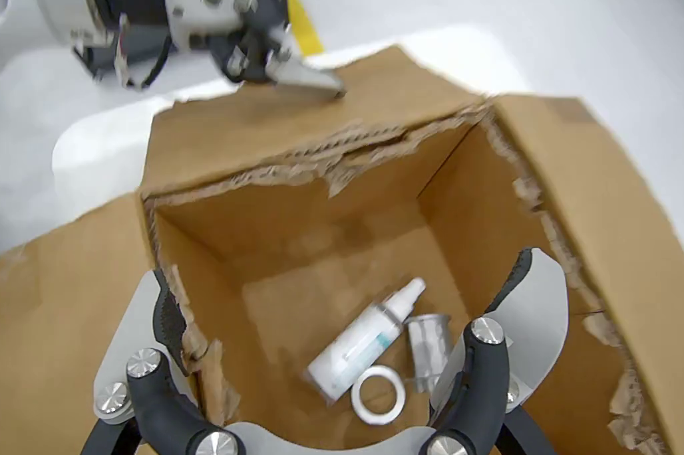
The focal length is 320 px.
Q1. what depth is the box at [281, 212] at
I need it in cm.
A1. Approximately 25.5 cm

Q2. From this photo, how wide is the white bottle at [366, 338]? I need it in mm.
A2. Approximately 37 mm

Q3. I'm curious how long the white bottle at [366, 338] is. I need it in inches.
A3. Approximately 5.3 in

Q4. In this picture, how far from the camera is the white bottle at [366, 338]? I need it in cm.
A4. Approximately 28.4 cm

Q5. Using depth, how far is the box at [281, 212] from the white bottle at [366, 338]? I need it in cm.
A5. Approximately 13.3 cm

